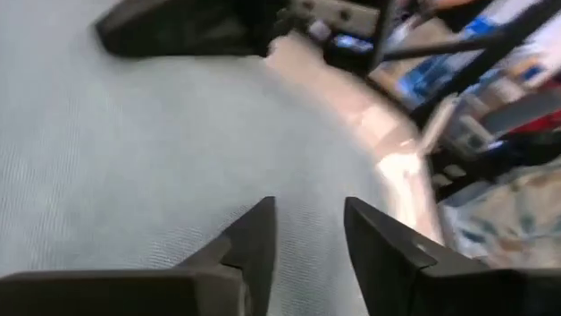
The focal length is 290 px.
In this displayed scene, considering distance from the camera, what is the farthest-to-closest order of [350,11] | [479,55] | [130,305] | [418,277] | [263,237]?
[479,55] > [350,11] > [263,237] > [418,277] > [130,305]

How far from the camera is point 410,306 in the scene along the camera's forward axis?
60 millimetres

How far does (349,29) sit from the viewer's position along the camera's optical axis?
0.158 meters

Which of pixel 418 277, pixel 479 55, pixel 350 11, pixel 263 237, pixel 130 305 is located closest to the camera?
pixel 130 305

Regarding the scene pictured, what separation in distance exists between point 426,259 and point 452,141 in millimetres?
787

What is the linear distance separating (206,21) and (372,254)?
14.1cm

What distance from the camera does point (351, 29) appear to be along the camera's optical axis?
0.158 meters

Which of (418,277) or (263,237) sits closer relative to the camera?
(418,277)

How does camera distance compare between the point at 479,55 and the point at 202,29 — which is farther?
the point at 479,55

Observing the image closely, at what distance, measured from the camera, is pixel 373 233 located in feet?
0.254

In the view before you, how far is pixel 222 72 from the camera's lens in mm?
174

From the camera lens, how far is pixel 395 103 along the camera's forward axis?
0.718m

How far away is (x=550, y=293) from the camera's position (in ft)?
0.114

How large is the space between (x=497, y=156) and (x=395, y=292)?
2.786 ft

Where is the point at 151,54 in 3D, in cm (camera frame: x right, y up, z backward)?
(-6.7, 5.4, -15.0)

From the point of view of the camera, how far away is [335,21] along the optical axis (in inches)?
6.29

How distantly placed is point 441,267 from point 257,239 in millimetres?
41

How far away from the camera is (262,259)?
0.075 metres

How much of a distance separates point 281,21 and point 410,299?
0.151 m

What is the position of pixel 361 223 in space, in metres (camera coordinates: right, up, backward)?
(0.024, -0.020, -0.086)

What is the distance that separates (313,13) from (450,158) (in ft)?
2.346

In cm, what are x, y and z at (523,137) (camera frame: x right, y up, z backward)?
(60.0, 5.1, -70.3)

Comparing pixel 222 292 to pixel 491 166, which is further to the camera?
pixel 491 166
